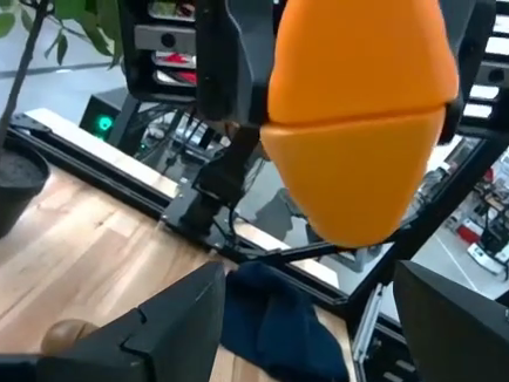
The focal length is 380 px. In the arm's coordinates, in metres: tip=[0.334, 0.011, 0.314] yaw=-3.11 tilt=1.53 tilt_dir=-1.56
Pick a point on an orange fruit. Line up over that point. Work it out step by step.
Orange fruit: pixel (361, 117)
Spot straight below the gripper: (317, 280)
Error right in the image ≈ -0.016 m (measured parallel to the ground, though from here the point appears right of the landing spot)
Error up in the image ≈ -0.003 m
Image right, in the arm's axes = (cos(yaw), sin(yaw)) = (cos(-3.11), sin(-3.11)) = (-1.000, -0.032)
Image up, in the arm's axes = (-sin(yaw), cos(yaw)) = (0.032, -1.000)
Move = error right × image right + error up × image up = -0.016 × (-1.000, -0.032) + (-0.003) × (0.032, -1.000) = (0.016, 0.004) m
Goal = tip + move = (0.334, 0.011) + (0.016, 0.004) = (0.350, 0.015) m
Distance to move = √(0.016² + 0.004²) = 0.016 m
Already lined up (within 0.02 m)? 0.016 < 0.02, so yes
